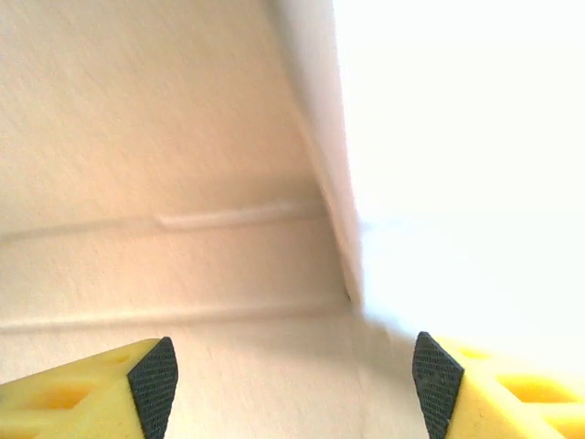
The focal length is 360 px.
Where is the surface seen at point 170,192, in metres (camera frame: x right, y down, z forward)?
(-0.063, -0.015, 0.191)

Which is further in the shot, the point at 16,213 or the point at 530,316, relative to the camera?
the point at 16,213

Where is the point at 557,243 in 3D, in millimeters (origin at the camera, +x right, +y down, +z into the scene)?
(111, 10, 147)

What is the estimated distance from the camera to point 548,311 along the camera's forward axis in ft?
0.461

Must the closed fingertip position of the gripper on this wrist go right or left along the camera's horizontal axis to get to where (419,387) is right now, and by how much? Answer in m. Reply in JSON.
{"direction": "right", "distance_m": 0.032}

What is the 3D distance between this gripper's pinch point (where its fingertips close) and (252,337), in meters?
0.071

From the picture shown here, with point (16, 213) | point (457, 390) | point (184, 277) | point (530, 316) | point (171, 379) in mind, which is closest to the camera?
point (457, 390)

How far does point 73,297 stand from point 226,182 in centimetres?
9.8

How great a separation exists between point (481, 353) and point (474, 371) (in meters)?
0.010

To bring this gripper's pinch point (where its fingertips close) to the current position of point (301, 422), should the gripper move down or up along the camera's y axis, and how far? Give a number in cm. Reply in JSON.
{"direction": "down", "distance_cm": 4.7}

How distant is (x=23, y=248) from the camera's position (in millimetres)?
199

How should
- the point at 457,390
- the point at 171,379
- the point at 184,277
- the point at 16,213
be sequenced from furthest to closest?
the point at 16,213 → the point at 184,277 → the point at 171,379 → the point at 457,390

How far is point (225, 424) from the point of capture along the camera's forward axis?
0.149 metres

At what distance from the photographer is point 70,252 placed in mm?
192

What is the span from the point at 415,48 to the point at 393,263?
117 millimetres

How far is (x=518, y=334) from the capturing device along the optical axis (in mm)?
140

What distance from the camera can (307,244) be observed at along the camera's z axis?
168mm

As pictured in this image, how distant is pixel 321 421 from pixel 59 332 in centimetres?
13.5

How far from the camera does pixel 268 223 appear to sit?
0.175 meters

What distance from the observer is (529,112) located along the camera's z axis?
0.167 m

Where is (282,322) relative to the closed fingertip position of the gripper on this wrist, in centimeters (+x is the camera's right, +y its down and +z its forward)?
(-0.4, 1.0, 6.6)

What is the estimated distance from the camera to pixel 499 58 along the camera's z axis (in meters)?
0.178

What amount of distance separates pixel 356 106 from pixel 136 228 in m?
0.132

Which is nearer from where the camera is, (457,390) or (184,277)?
(457,390)

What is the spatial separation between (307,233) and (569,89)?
140 millimetres

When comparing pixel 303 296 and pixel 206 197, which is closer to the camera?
pixel 303 296

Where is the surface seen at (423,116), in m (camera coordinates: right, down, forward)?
(0.067, -0.051, 0.177)
